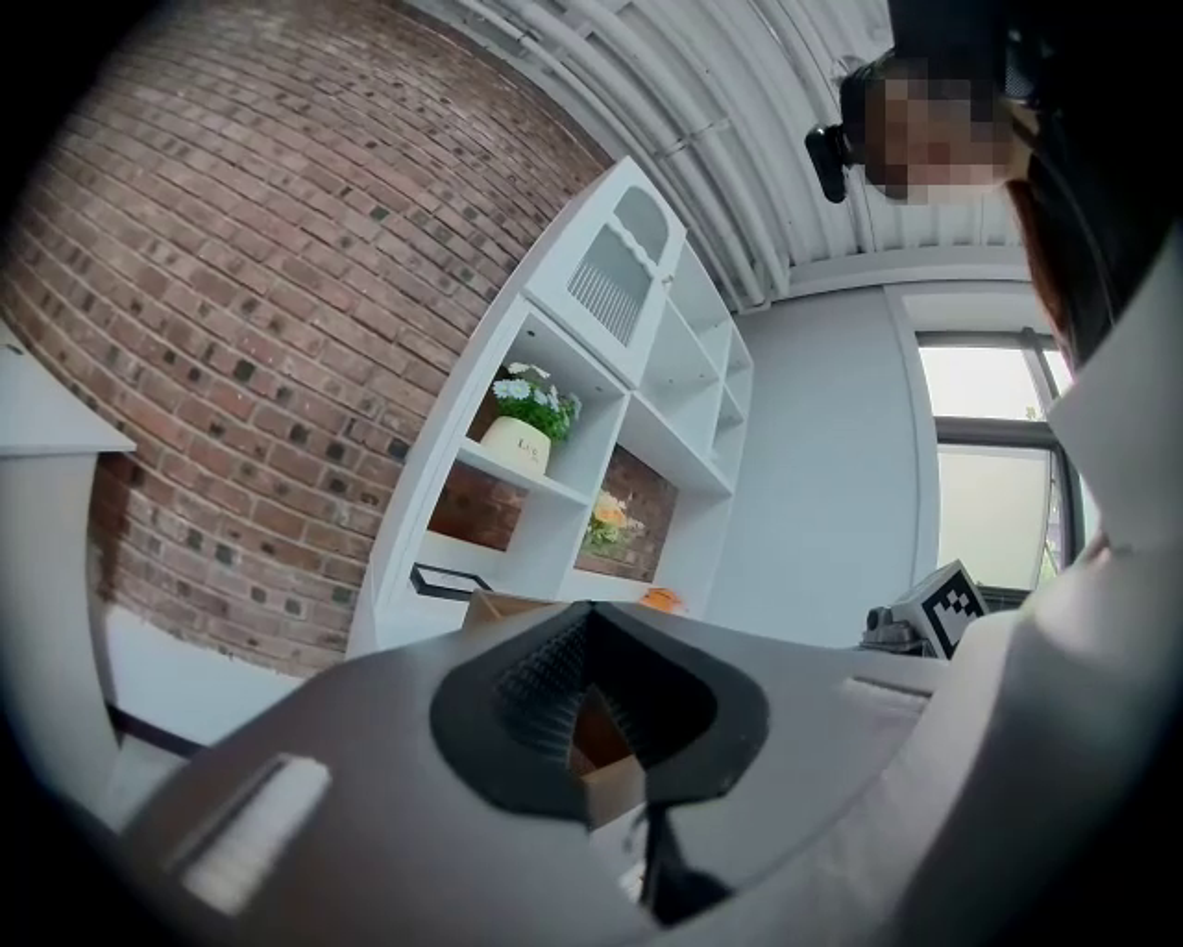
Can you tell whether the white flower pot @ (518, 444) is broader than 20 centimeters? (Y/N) N
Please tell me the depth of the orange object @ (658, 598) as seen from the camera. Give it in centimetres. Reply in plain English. I'd estimate 95.5 centimeters.
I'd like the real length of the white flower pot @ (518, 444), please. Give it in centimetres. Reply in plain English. Roughly 11.6 centimeters at its longest.
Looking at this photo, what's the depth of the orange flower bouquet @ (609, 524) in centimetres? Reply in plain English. Around 60.1 centimeters.
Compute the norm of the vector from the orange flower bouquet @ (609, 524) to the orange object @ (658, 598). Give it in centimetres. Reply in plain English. It comes to 54.6 centimeters.
